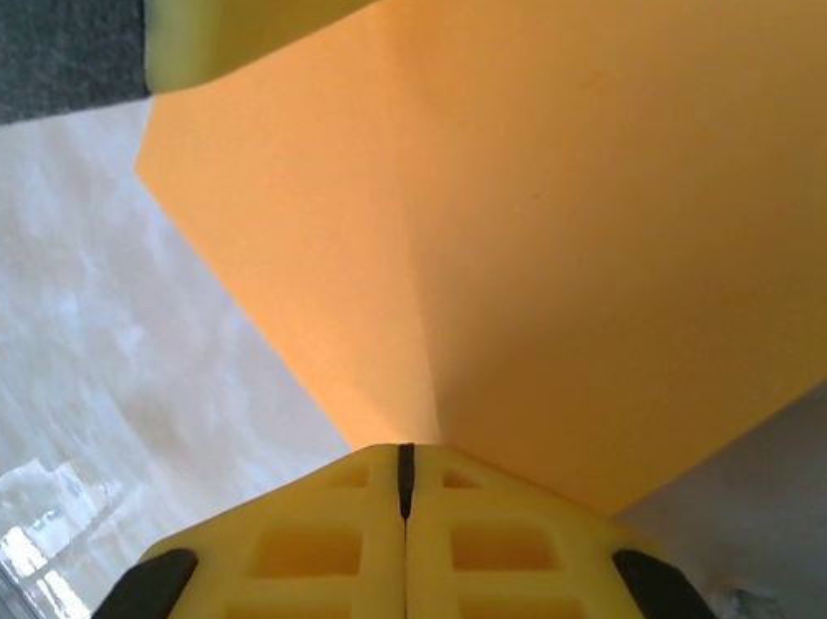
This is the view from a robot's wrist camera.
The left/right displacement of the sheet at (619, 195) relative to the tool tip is 0.9 in to the right.
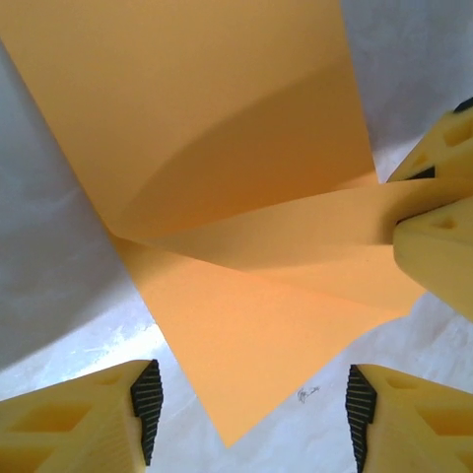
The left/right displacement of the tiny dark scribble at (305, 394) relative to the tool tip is 0.9 in to the right.
